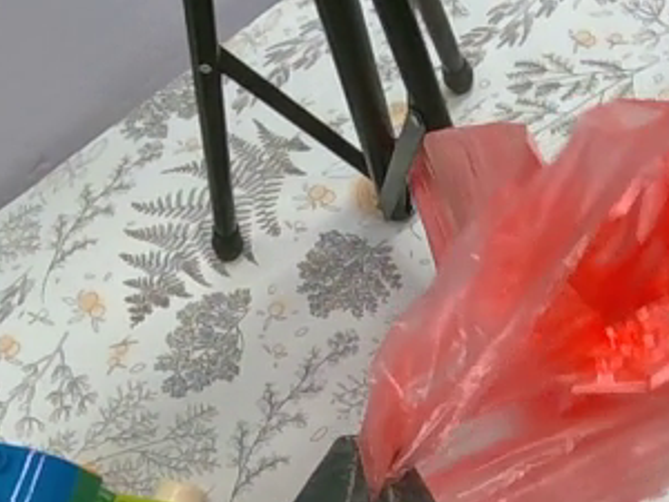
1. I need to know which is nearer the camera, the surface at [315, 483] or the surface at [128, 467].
surface at [315, 483]
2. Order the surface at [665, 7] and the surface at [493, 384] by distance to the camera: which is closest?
surface at [493, 384]
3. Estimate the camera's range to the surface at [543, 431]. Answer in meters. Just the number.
0.159
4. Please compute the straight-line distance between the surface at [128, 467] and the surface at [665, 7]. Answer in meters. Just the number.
0.428
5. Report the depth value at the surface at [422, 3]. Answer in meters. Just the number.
0.473
